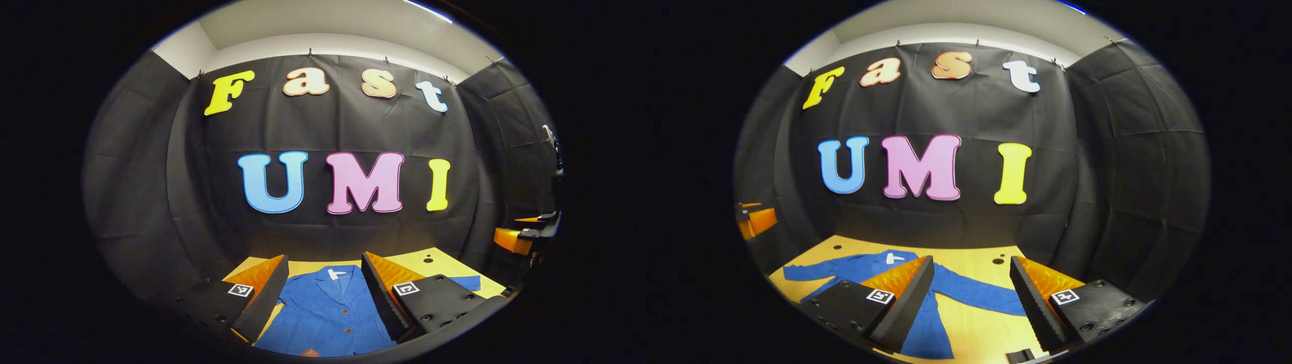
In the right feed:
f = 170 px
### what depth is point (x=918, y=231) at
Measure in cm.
approx. 75.1 cm

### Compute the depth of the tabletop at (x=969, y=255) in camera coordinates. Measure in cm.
approx. 72.8 cm

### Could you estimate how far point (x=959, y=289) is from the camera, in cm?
approx. 46.2 cm

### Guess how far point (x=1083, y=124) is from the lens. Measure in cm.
approx. 67.4 cm

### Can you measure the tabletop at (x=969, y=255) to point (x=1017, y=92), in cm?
approx. 95.5 cm

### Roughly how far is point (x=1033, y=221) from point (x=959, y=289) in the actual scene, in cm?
approx. 54.2 cm

